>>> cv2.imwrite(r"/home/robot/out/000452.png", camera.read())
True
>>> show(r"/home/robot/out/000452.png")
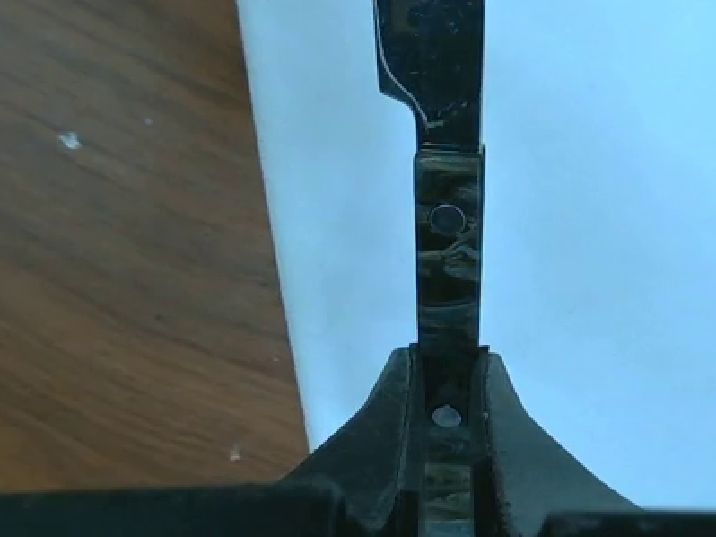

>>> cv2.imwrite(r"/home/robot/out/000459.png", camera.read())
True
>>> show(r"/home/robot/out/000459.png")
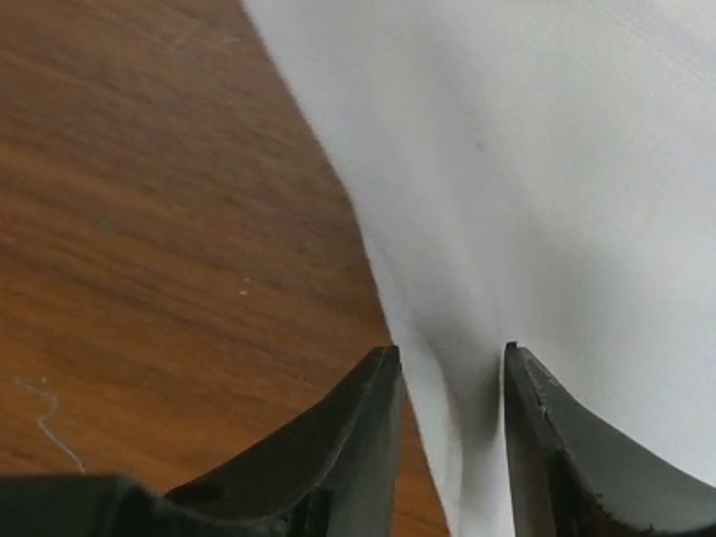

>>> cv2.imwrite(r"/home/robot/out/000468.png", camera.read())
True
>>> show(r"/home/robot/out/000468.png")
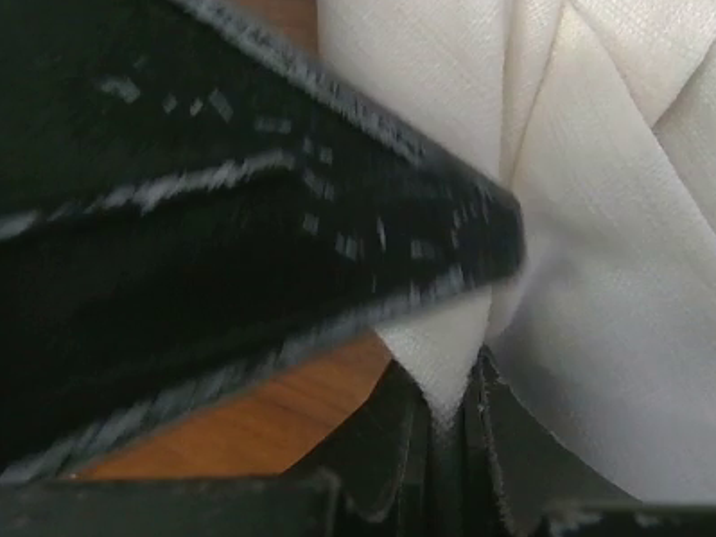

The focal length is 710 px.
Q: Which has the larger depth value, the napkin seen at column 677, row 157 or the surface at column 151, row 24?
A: The napkin seen at column 677, row 157.
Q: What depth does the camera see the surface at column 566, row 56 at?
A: 114 mm.
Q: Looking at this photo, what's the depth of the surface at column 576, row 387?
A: 124 mm.
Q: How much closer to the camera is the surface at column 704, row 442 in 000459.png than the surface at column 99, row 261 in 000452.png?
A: 49 mm.
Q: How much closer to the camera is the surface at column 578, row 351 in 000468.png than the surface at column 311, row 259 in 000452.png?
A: 103 mm.
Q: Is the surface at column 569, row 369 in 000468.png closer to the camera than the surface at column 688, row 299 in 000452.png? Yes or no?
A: Yes.
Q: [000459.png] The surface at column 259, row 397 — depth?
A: 192 mm.
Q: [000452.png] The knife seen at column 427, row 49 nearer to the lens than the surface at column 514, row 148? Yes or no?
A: Yes.
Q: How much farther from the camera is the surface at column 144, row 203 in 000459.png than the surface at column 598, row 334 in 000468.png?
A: 53 mm.
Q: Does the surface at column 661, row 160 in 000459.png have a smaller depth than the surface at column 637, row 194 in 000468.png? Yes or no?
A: No.
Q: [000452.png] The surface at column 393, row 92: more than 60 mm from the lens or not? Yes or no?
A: Yes.
